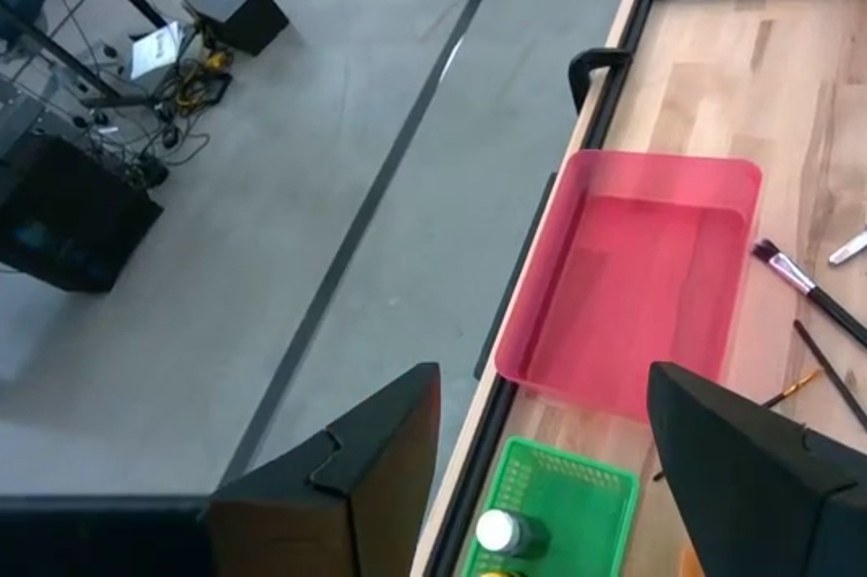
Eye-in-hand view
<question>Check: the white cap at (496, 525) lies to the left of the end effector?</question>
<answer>Yes</answer>
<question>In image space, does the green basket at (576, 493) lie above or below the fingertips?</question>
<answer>Below</answer>
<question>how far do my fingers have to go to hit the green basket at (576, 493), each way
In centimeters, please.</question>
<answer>right: 5.6, down: 26.8 and forward: 27.4</answer>
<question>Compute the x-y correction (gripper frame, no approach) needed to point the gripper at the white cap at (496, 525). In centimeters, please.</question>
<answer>left: 1.2 and down: 23.2</answer>
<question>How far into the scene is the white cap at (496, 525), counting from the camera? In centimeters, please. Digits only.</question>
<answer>37.6</answer>
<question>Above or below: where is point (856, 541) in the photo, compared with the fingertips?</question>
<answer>Below</answer>
